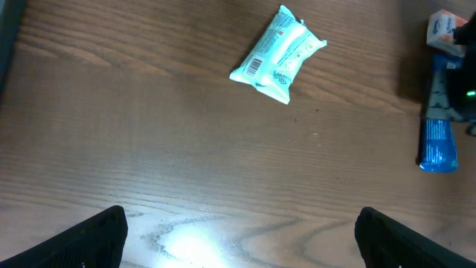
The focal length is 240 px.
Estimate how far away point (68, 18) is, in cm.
29.4
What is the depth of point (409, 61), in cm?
40.0
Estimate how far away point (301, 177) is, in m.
0.357
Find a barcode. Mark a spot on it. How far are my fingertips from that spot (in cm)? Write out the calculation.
Where the fingertips would meet: pixel (237, 220), depth ≈ 9.5 cm
Barcode: pixel (251, 70), depth ≈ 31.0 cm
Ahead = object depth − fingertip depth = 31.0 − 9.5 = 21.5 cm
Right of the fingertips ≈ 1.6 cm
Down from the fingertips ≈ -11.6 cm
Straight-line distance = √(ahead² + right² + down²) = √(21.5² + 1.6² + (-11.6)²) = 24.5 cm
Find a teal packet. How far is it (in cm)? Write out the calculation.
Pixel: (288, 44)
Edge pixels: (258, 90), (305, 26)
Span in pixels = √((305 − 258)² + (90 − 26)²) = 79 px
Real span ≈ 10.6 cm
Depth = focal length × real span ÷ span in pixels = 240 × 10.6 ÷ 79 = 32.2 cm
